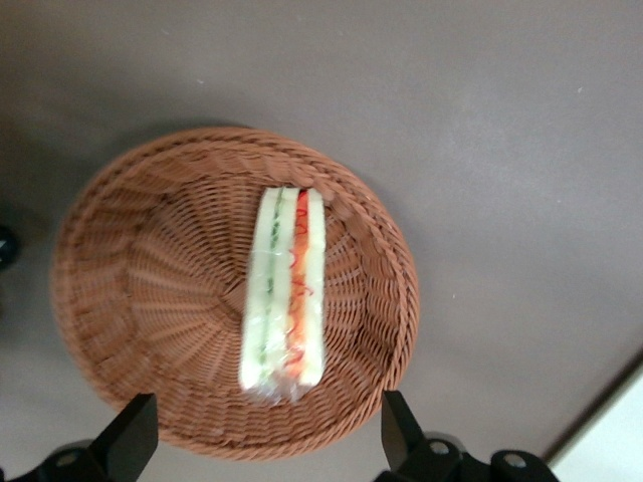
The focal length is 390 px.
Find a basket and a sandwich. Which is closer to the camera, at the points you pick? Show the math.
Basket: at (121, 301), depth ~ 34.8 cm
Sandwich: at (284, 291), depth ~ 25.9 cm
Depths: 25.9 < 34.8
Closer to the camera: sandwich
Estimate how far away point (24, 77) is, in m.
0.30
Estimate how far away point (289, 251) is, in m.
0.27
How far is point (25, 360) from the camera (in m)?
0.39
